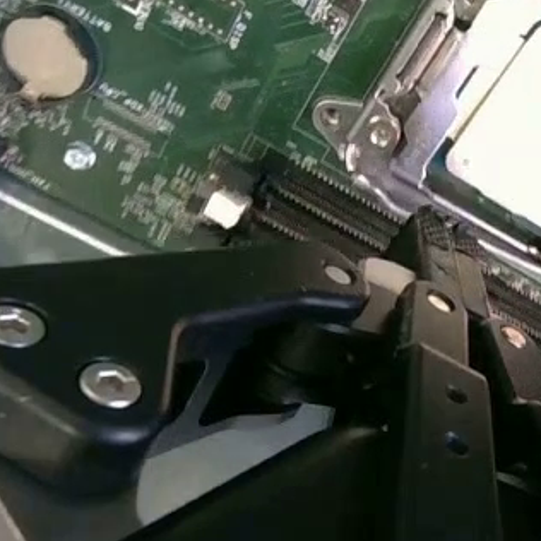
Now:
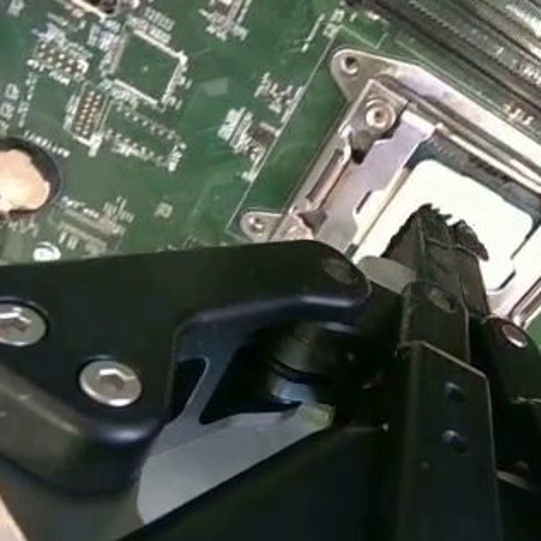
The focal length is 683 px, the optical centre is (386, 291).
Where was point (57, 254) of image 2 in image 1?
[91, 157]
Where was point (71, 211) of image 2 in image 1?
[110, 103]
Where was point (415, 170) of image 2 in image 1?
[531, 39]
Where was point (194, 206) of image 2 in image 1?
[258, 94]
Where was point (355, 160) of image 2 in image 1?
[460, 26]
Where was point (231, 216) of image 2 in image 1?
[302, 107]
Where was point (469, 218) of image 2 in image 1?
out of view
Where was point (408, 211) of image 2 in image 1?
[519, 93]
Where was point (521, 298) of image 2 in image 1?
out of view
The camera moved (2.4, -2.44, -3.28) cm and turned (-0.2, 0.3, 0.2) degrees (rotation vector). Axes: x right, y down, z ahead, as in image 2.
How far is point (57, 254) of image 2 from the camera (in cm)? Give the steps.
Same point in image 1: (91, 157)
Lens distortion: small
With the camera's turn undone = (91, 157) rotated by (0.2, -0.3, -0.2) degrees = (86, 155)
Parallax in y = 155 - 254 = -99 px
Pixels from centre = 155 - 291 = -136 px
Depth = (focal length * move down - pixels from centre * move ahead) / parallax = (683 * (-2.44) - (-136) * (-3.28)) / (-99) = (-1666.52 - 446.08) / (-99) = -2112.6 / (-99) = 21.3 cm
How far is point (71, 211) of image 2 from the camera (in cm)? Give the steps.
Same point in image 1: (110, 103)
Lens distortion: small
With the camera's turn undone = (110, 103) rotated by (0.2, -0.3, -0.2) degrees = (105, 101)
Parallax in y = 101 - 211 = -110 px
Pixels from centre = 101 - 291 = -190 px
Depth = (focal length * move down - pixels from centre * move ahead) / parallax = (683 * (-2.44) - (-190) * (-3.28)) / (-110) = (-1666.52 - 623.2) / (-110) = -2289.72 / (-110) = 20.8 cm
